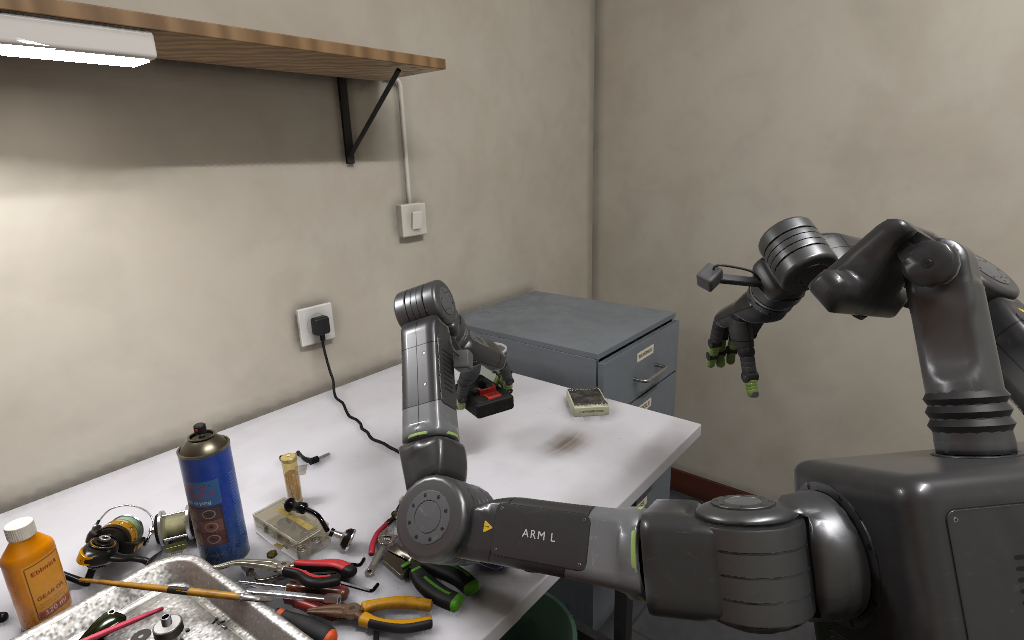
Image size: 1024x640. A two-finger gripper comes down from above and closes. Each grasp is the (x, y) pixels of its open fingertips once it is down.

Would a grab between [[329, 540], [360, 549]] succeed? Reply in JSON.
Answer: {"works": false, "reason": "blocked"}

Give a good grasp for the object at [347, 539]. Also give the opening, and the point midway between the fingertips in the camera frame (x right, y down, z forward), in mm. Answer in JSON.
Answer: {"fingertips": [[335, 561], [363, 532]], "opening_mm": 60, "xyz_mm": [-218, 304, 750]}

